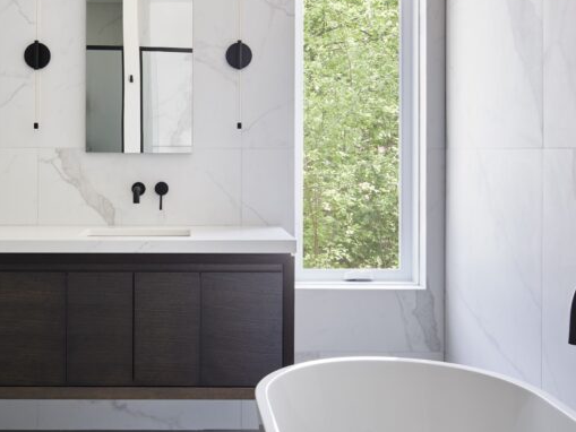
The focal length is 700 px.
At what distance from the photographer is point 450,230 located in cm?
324

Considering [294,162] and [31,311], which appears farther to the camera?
[294,162]

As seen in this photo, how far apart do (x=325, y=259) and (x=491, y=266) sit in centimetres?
80

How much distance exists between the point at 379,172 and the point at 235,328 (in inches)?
44.4

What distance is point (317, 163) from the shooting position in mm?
3305

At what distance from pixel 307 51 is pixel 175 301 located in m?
1.37

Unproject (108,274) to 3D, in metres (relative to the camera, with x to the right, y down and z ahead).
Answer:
(-0.67, 0.22, 2.56)

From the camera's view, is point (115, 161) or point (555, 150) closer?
point (555, 150)

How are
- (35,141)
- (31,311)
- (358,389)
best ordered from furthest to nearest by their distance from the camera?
(35,141)
(31,311)
(358,389)

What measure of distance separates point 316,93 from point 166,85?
710 mm

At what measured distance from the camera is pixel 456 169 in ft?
10.3

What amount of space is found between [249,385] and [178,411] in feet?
1.98

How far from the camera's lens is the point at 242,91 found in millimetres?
3103

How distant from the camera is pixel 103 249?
8.29 ft

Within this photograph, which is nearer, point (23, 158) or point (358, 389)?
point (358, 389)

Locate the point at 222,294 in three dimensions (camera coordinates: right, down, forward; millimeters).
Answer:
(-250, 293, 2627)

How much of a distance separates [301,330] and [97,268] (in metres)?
1.07

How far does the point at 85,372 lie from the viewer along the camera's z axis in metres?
2.57

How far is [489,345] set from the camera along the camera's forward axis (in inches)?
113

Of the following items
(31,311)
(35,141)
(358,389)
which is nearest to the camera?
(358,389)

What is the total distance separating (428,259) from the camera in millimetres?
3298

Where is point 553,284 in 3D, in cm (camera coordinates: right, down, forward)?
(84, 21, 239)

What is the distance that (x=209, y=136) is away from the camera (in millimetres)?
3098
